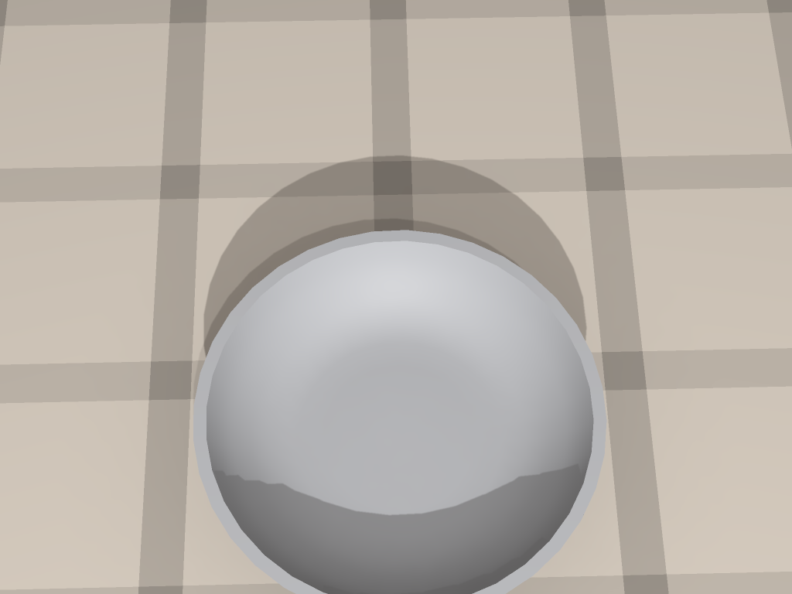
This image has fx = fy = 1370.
<question>Could you estimate how far the bowl at column 399, row 420 is from the camera (centimeters)? Digits only.</question>
<answer>33.2</answer>
<question>Find which of the spot at column 646, row 592 and the spot at column 643, row 52 lies farther from the camera.</question>
<answer>spot at column 643, row 52</answer>
<question>Give the depth of the spot at column 440, row 421 relative to the camera. Give it in centimeters. Digits only.</question>
<answer>33.2</answer>
<question>Tell me how far it is between the bowl at column 399, row 420 and the spot at column 646, row 592. Give it in centimeters. Digits only.</question>
<answer>7.1</answer>
<question>What's the distance from my viewpoint to the spot at column 356, row 354 (centimeters)? Digits only.</question>
<answer>34.0</answer>
<question>What is the direct line distance between the spot at column 377, row 514 and the spot at column 333, row 413 (centimeters)? Digits only.</question>
<answer>2.8</answer>
<question>The spot at column 377, row 514 closer than 44 centimetres to the lens? (yes/no)</question>
<answer>Yes</answer>
